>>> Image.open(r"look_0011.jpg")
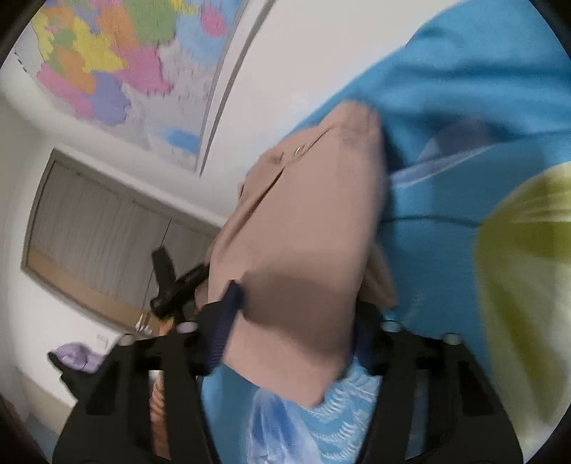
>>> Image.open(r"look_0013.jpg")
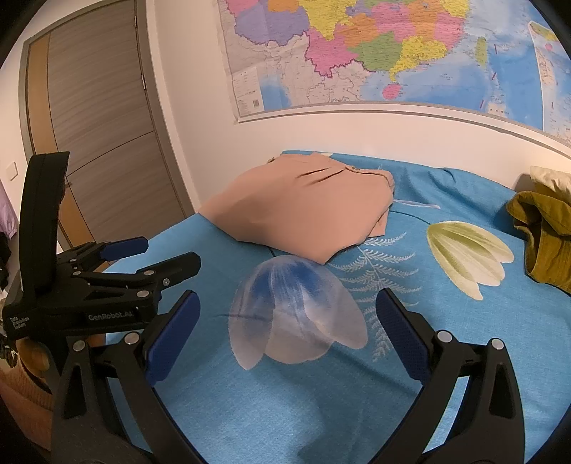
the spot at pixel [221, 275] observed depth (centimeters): 26.5
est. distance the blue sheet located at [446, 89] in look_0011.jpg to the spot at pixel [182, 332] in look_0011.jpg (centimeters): 18.8
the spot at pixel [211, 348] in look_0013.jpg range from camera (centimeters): 17.6
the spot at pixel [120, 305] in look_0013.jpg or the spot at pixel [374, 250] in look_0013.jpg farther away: spot at pixel [374, 250] in look_0013.jpg
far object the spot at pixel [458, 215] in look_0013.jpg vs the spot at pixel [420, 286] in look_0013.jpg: spot at pixel [458, 215] in look_0013.jpg
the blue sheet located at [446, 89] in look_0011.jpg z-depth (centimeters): 8.4
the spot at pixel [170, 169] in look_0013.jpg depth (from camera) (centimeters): 109.3
